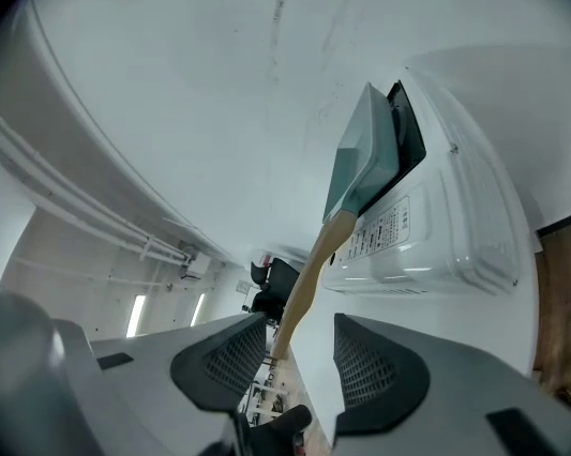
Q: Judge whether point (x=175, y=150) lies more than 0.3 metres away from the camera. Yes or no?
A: Yes
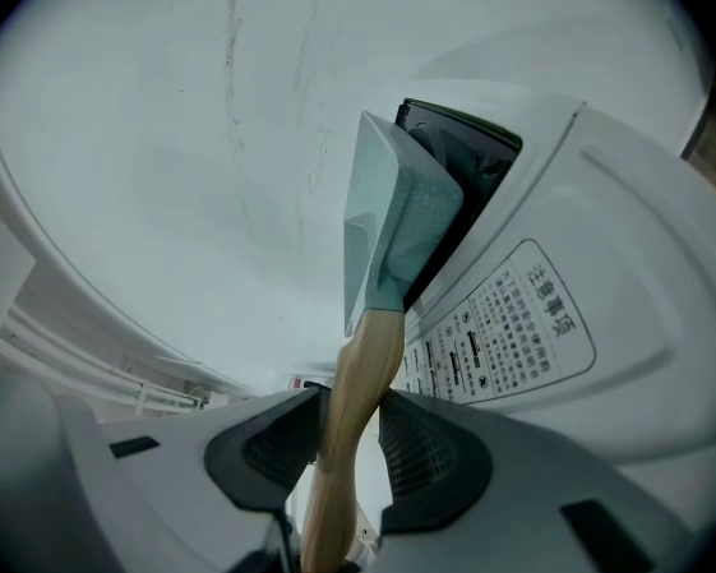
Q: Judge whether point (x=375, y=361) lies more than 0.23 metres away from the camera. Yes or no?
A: No
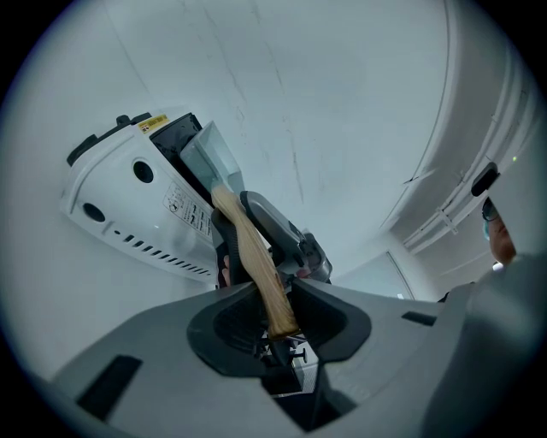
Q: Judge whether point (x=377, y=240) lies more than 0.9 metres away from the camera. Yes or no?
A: Yes
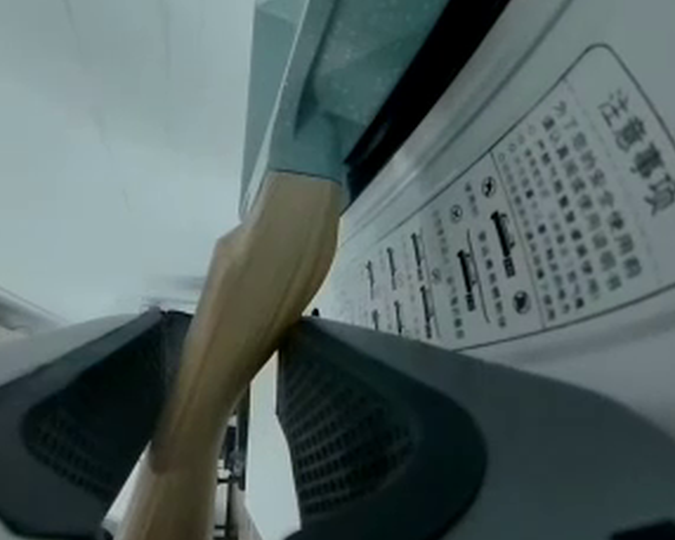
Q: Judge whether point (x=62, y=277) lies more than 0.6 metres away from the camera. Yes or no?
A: Yes
